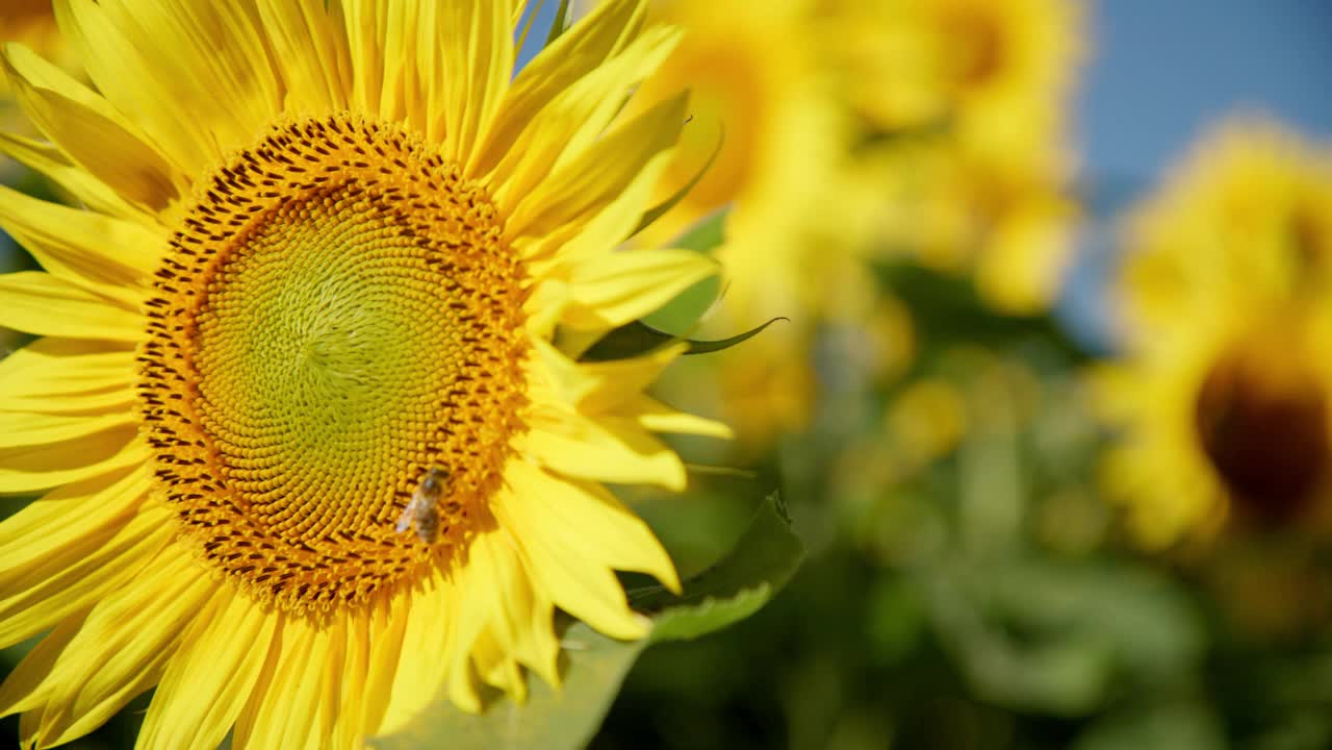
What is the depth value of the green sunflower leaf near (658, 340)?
31.8 cm

